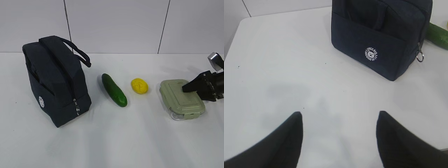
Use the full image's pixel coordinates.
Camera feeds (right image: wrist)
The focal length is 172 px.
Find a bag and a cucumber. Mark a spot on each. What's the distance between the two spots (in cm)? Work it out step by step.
Bag: at (381, 35), depth ≈ 36.6 cm
Cucumber: at (438, 34), depth ≈ 47.8 cm
Gap across the image ≈ 18.7 cm
Depth gap = 47.8 − 36.6 = 11.2 cm
Distance = √(gap across the image² + depth gap²) = √(18.7² + 11.2²) = 21.8 cm
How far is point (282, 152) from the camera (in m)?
0.082
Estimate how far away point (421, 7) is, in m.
0.327
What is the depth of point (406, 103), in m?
0.382
